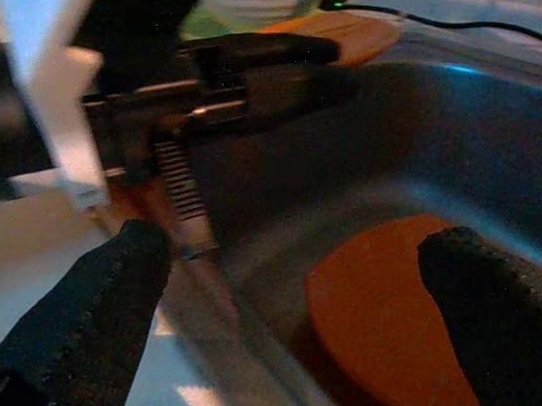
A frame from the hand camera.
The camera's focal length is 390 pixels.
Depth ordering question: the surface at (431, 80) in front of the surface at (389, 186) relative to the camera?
Yep
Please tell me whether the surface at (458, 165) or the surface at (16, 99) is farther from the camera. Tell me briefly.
The surface at (458, 165) lies farther out.
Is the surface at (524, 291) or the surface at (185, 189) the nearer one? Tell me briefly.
The surface at (524, 291) sits closer.
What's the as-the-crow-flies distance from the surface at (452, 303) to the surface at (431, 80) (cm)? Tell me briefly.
Around 36.3 centimetres, point to point.
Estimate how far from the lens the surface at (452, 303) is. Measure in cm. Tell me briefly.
Roughly 8.8 centimetres.
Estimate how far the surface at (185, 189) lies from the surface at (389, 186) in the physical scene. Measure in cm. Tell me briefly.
Around 37.2 centimetres.
